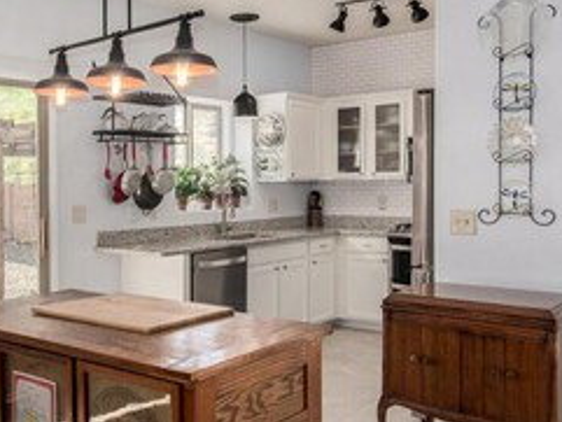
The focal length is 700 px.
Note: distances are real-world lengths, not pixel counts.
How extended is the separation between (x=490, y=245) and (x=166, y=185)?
2.53 meters

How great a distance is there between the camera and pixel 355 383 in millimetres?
4935

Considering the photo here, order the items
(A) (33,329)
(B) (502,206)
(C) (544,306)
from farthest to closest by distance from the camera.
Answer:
1. (B) (502,206)
2. (C) (544,306)
3. (A) (33,329)

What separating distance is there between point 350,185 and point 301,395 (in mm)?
4807

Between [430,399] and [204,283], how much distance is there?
7.20 ft

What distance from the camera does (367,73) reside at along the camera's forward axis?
274 inches

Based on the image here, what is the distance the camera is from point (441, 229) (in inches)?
151

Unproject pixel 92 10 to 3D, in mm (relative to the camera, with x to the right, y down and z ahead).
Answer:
(-1352, -1430, 4770)

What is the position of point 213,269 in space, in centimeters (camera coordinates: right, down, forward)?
(-52, 42, 512)

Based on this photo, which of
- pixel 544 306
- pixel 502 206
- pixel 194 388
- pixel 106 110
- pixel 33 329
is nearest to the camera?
pixel 194 388

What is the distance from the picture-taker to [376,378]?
505cm

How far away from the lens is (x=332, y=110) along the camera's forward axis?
6858 mm

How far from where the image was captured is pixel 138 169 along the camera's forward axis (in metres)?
5.14

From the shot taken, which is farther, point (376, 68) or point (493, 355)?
point (376, 68)

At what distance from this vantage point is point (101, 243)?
492 centimetres

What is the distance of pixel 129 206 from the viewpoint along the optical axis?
16.9 ft

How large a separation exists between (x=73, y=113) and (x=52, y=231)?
83 centimetres

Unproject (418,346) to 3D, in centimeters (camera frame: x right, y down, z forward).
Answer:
(58, 59, 324)

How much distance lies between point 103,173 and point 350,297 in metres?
2.69

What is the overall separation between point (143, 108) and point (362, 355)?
2.57m

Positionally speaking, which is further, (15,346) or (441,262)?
(441,262)

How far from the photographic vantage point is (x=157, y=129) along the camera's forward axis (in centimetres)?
533
